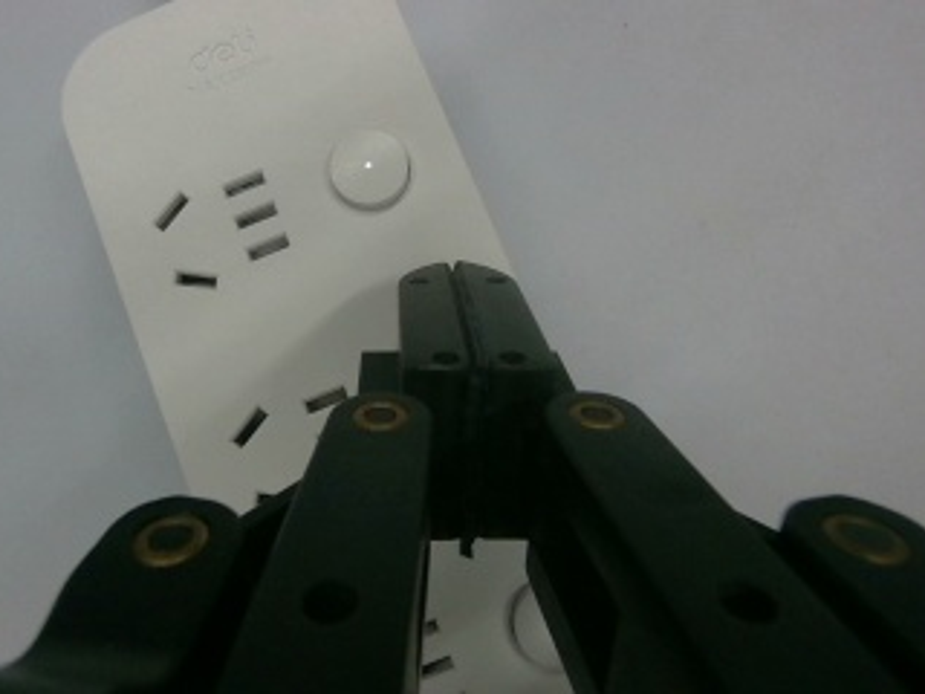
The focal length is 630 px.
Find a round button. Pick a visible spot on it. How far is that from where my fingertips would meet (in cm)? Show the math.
Where the fingertips would meet: pixel (435, 320), depth ≈ 10.8 cm
Round button: pixel (371, 166), depth ≈ 11.7 cm
Forward = object depth - fingertip depth = 11.7 - 10.8 = 0.9 cm
Right of the fingertips ≈ -1.2 cm
Down from the fingertips ≈ -2.9 cm
Straight-line distance = √(forward² + right² + down²) = √(0.9² + (-1.2)² + (-2.9)²) = 3.3 cm
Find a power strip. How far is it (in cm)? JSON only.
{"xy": [281, 189], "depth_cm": 11.8}
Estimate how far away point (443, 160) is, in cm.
11.8
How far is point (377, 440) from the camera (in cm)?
7.2
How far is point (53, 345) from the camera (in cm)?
14.9
